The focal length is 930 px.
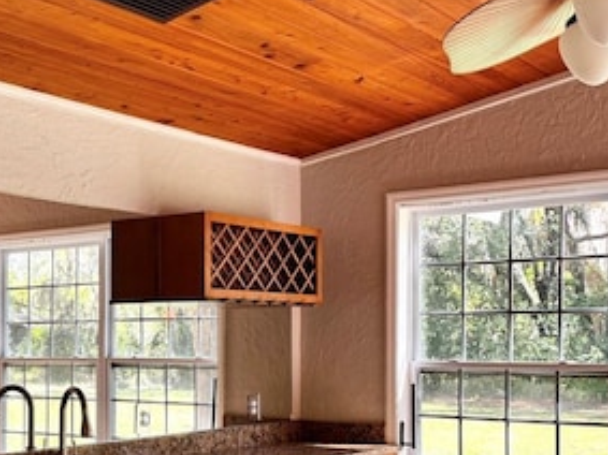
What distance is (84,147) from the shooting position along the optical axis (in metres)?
3.97

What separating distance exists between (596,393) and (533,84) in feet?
4.77

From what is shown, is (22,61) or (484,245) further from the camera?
(484,245)

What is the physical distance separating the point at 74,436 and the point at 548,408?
85.8 inches

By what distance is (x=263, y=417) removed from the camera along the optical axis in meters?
4.90

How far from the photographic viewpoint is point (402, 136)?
15.8 feet

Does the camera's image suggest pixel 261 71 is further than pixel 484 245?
No

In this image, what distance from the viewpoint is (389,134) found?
4840mm

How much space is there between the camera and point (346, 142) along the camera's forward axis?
16.2 feet

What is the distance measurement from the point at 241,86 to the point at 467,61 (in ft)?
5.57

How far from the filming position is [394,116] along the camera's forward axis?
184 inches

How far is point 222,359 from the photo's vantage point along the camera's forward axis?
15.5ft

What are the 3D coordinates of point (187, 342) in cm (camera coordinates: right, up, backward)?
(-59, -58, -464)

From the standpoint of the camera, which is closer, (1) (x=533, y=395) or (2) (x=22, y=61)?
(2) (x=22, y=61)

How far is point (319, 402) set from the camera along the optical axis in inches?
194

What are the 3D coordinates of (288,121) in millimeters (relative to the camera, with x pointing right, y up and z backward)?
(-73, 497, -4521)

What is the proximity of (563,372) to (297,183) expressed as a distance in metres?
1.77

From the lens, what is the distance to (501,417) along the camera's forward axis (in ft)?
14.5

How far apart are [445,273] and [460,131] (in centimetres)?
70

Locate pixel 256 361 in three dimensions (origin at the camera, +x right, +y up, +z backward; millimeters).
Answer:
(-252, -718, -4909)

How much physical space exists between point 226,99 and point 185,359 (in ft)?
4.34
